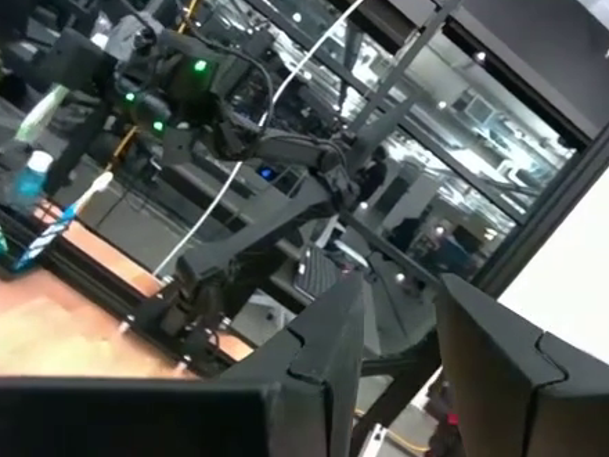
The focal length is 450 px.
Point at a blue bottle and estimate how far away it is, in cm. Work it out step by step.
Pixel: (28, 183)
Endpoints: (20, 208), (39, 151)
Size in pixels = √((39 − 20)² + (208 − 151)²) = 60 px
Real size ≈ 8.9 cm
Distance from the camera = focal length × real size ÷ size in pixels = 450 × 8.9 ÷ 60 = 66.8 cm
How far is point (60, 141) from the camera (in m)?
2.918
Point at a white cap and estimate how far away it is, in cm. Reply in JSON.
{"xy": [40, 159], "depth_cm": 63.1}
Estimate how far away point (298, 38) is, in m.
3.387
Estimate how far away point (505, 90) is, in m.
3.575
